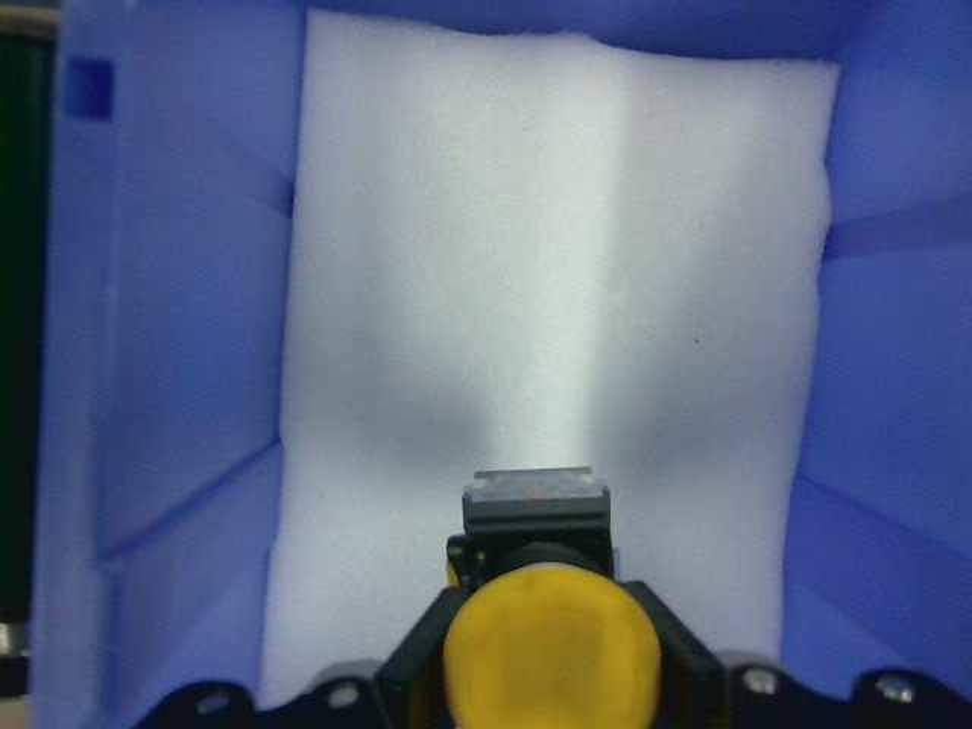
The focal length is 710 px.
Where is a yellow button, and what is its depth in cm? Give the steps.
Pixel: (552, 649)
Opposite edges: (445, 647), (659, 647)
Apparent size = 659 - 445 = 214 px
Actual size ~ 3.7 cm
Distance = focal length * actual size / apparent size = 710 * 3.7 / 214 = 12.3 cm
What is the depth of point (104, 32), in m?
0.113
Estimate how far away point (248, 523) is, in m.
0.196
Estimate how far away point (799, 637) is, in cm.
22.4
